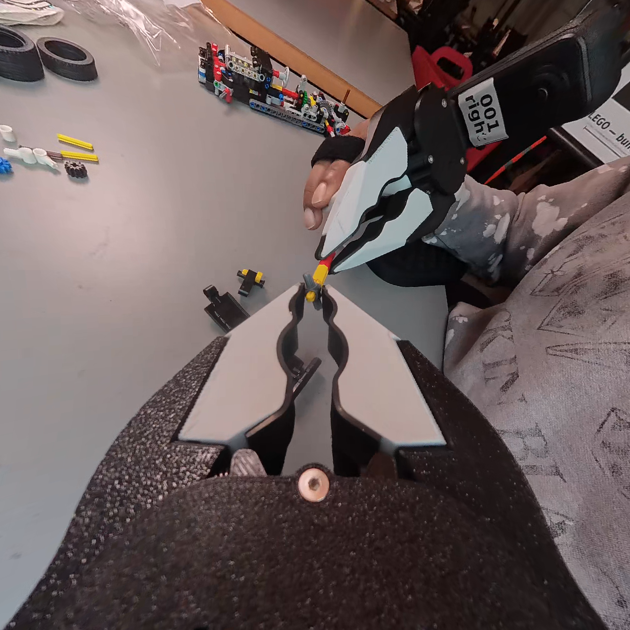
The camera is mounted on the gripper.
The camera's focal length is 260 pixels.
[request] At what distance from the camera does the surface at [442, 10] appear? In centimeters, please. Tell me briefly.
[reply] 236.1 centimetres or so.
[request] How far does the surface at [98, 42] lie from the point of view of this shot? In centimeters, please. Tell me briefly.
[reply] The depth is 30.9 centimetres.
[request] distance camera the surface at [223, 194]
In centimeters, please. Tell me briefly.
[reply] That's 27.4 centimetres.
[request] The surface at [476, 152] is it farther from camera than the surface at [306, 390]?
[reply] Yes
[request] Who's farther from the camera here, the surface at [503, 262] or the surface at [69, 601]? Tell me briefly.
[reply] It would be the surface at [503, 262].
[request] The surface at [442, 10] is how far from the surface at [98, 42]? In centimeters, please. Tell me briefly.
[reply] About 344.8 centimetres, straight-line.
